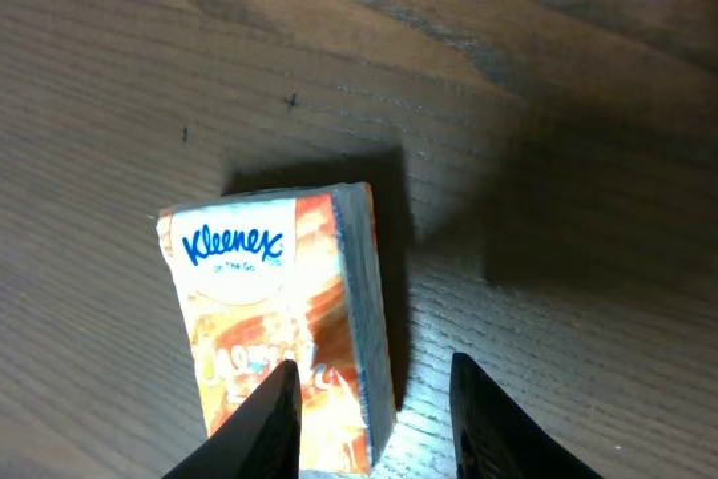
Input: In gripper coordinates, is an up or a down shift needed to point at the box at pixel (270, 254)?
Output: up
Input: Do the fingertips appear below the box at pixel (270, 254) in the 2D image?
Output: yes
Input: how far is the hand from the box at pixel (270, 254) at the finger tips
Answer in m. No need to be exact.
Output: around 0.04m
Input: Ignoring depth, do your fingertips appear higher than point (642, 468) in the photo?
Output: yes
